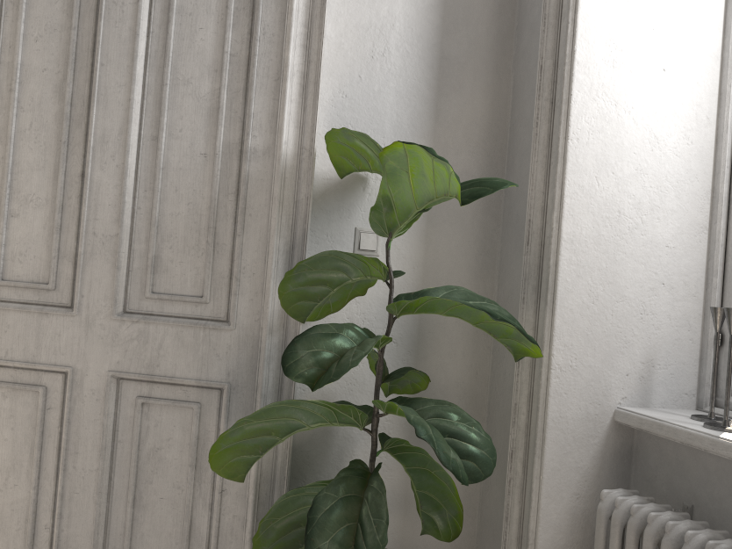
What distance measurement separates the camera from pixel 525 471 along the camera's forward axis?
7.02ft

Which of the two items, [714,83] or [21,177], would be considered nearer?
[714,83]

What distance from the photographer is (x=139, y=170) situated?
91.6 inches

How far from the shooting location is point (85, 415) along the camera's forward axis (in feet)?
7.57

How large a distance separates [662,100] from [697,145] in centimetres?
16

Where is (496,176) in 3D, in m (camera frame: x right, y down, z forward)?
(0.40, -0.31, 2.43)

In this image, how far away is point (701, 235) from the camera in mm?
2199

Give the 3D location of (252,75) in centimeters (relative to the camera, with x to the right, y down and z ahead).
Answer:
(-33, -58, 226)

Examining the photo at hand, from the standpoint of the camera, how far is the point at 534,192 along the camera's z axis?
2.17 m

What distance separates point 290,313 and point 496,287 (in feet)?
2.23

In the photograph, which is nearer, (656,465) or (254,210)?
(656,465)

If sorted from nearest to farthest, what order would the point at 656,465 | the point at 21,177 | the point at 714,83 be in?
the point at 656,465
the point at 714,83
the point at 21,177

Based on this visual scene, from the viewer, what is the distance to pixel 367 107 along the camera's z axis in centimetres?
231

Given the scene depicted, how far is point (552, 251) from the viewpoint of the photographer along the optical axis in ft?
6.87

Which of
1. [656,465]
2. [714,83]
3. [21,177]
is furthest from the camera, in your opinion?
[21,177]

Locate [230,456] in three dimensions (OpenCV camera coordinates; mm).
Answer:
(-351, 470, 2008)

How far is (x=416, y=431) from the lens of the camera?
5.62 feet

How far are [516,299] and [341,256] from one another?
58cm

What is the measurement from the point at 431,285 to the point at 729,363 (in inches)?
33.6

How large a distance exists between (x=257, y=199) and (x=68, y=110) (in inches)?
26.2

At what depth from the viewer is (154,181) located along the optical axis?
2.32 metres

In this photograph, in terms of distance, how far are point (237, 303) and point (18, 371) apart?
728 mm

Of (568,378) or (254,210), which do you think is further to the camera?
(254,210)
